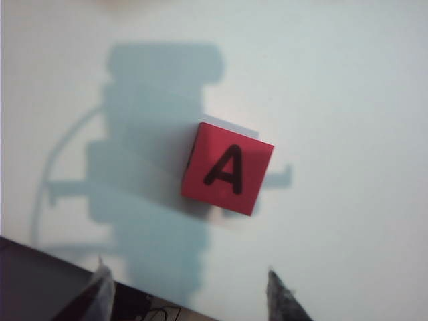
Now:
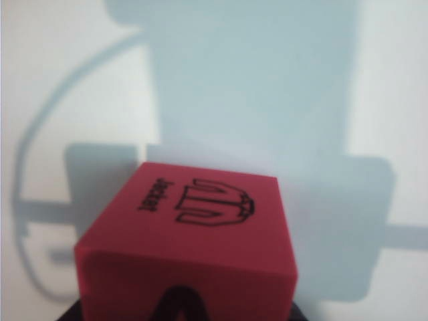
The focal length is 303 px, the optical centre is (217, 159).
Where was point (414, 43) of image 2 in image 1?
[310, 56]
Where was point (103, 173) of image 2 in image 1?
[165, 91]
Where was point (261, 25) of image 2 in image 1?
[254, 36]
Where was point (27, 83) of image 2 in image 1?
[138, 37]
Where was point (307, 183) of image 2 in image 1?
[264, 111]
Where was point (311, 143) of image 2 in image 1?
[268, 91]
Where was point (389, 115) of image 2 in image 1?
[300, 84]
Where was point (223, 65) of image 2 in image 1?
[236, 49]
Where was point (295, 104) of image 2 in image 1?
[263, 72]
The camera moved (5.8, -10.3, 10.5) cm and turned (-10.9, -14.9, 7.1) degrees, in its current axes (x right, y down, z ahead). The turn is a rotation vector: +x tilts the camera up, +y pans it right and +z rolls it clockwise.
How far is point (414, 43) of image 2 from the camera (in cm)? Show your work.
Same point in image 1: (310, 56)
Lens distortion: small
With the camera's turn undone = (310, 56) rotated by (10.9, 14.9, -7.1) degrees = (400, -52)
Disparity in y = -52 - 43 = -95 px
Pixels from centre = -52 - 159 = -211 px
Depth = (focal length * move down - pixels from centre * move ahead) / disparity = (303 * (-10.3) - (-211) * 10.5) / (-95) = (-3120.9 - (-2215.5)) / (-95) = -905.4 / (-95) = 9.5 cm
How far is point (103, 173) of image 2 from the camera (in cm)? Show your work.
Same point in image 1: (165, 91)
Lens distortion: small
With the camera's turn undone = (165, 91) rotated by (10.9, 14.9, -7.1) degrees = (232, 31)
Disparity in y = 31 - 173 = -142 px
Pixels from centre = 31 - 159 = -128 px
Depth = (focal length * move down - pixels from centre * move ahead) / disparity = (303 * (-10.3) - (-128) * 10.5) / (-142) = (-3120.9 - (-1344)) / (-142) = -1776.9 / (-142) = 12.5 cm
